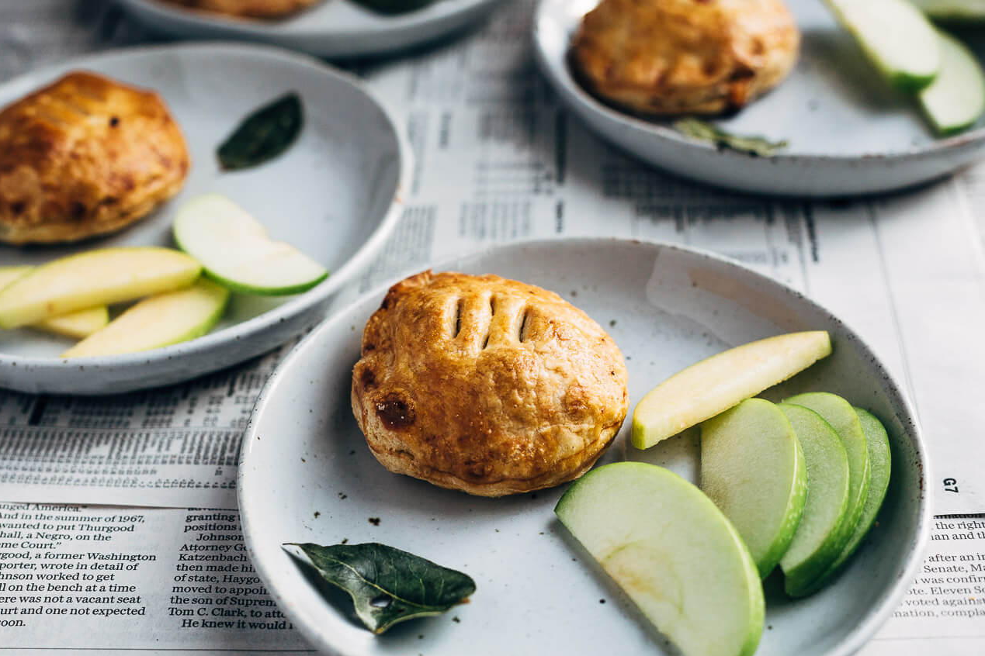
Estimate the dark green leaf at (390, 581)'s real width, not how big it looks in the image. Tell me briefly.

Looks like 2.4 cm.

Estimate the apple slice with peel at (671, 561)'s real width, not how big it looks in the image. Tell me briefly.

Looks like 3.4 cm.

Estimate the baked pastry with slits at (486, 385)'s real width, not how big it looks in the image. Tell me briefly.

Looks like 8.2 cm.

